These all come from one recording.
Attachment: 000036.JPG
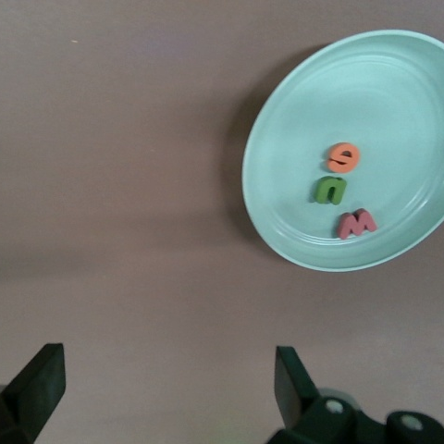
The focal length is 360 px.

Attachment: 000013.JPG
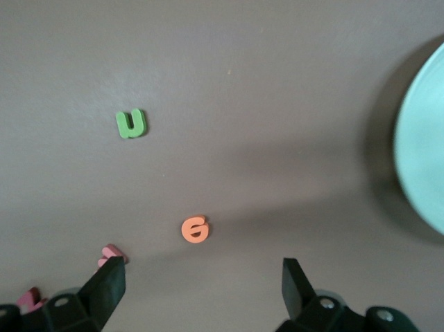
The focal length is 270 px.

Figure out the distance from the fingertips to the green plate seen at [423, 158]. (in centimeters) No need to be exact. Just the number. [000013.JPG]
21
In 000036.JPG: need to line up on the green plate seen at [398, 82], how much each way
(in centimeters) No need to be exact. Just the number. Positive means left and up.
(-17, 16)
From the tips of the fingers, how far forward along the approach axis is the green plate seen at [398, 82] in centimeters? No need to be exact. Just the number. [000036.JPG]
13
